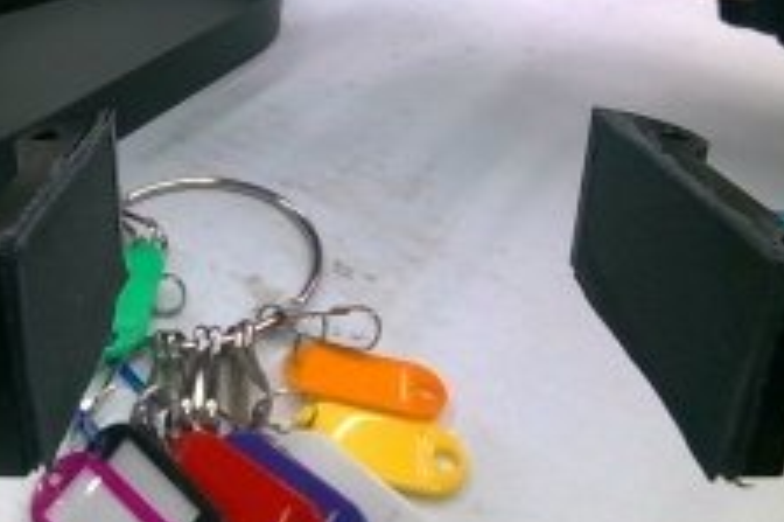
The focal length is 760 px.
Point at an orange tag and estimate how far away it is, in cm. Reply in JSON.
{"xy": [379, 383], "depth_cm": 22.1}
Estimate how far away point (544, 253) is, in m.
0.279
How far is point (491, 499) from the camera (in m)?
0.199
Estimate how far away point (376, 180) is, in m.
0.310
